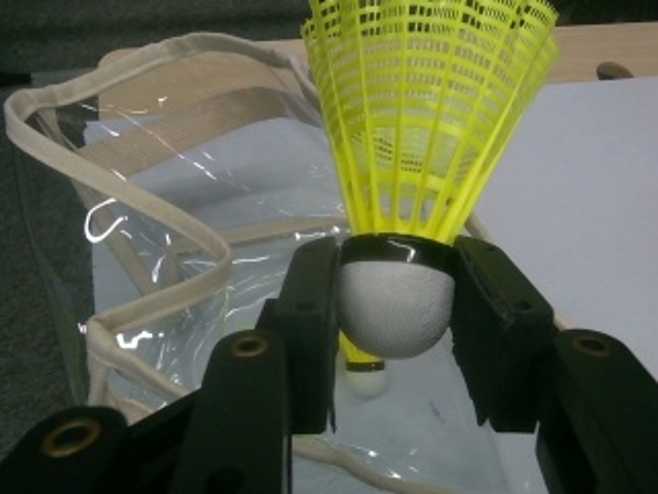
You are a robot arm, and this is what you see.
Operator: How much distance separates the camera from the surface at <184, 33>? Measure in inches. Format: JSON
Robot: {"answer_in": 51.1}
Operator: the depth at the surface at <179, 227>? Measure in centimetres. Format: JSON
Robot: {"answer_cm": 21.2}
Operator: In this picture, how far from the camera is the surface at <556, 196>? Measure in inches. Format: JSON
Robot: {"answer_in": 15.6}
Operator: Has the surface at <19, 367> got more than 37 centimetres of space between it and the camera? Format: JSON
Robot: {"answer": true}
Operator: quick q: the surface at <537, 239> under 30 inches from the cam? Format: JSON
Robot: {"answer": true}
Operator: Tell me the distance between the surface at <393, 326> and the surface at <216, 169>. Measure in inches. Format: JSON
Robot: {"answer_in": 11.8}
